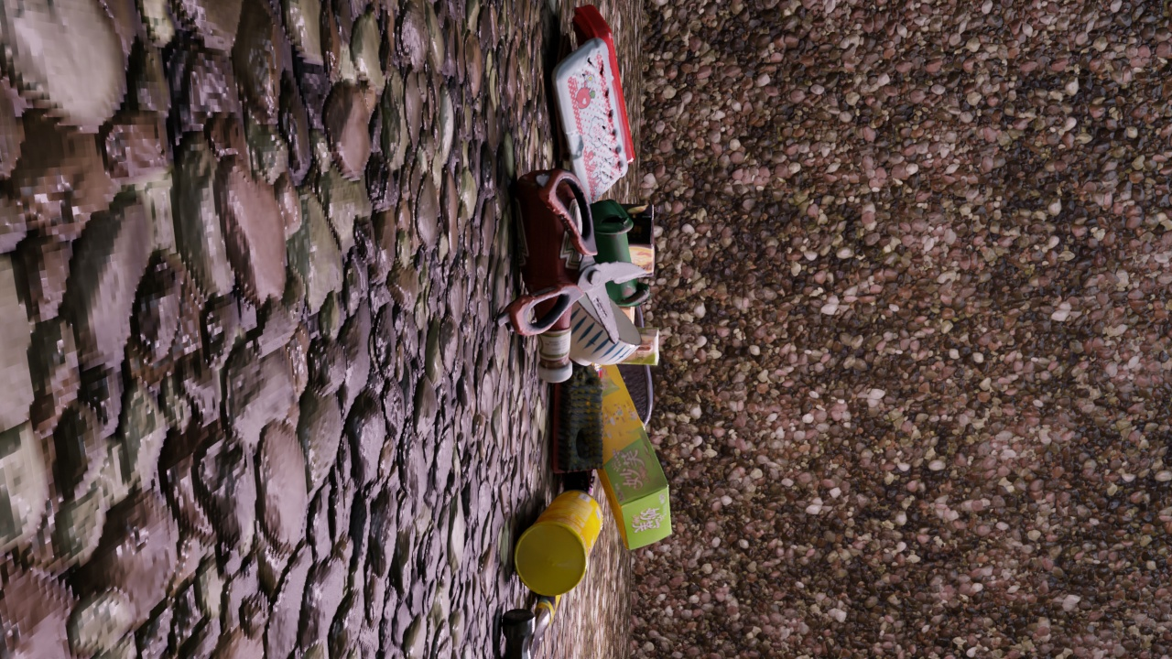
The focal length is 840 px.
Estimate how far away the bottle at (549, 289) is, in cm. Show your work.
Edge pixels: (561, 169), (543, 381)
Physical size ≈ 20.2 cm
Size in the image = √((561 - 543)² + (381 - 169)²) = 213 px
Depth = focal length · physical size / size in the image = 840 · 20.2 / 213 = 79.7 cm
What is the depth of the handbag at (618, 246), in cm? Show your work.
Edge pixels: (615, 200), (623, 307)
Physical size ≈ 13.9 cm
Size in the image = √((623 - 615)² + (307 - 200)²) = 107 px
Depth = focal length · physical size / size in the image = 840 · 13.9 / 107 = 109.1 cm
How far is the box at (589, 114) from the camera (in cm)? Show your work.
Edge pixels: (575, 8), (609, 187)
Physical size ≈ 21.6 cm
Size in the image = √((609 - 575)² + (187 - 8)²) = 182 px
Depth = focal length · physical size / size in the image = 840 · 21.6 / 182 = 99.7 cm
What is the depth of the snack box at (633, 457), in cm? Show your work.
Edge pixels: (602, 366), (667, 536)
Physical size ≈ 24.7 cm
Size in the image = √((667 - 602)² + (536 - 366)²) = 182 px
Depth = focal length · physical size / size in the image = 840 · 24.7 / 182 = 114.0 cm
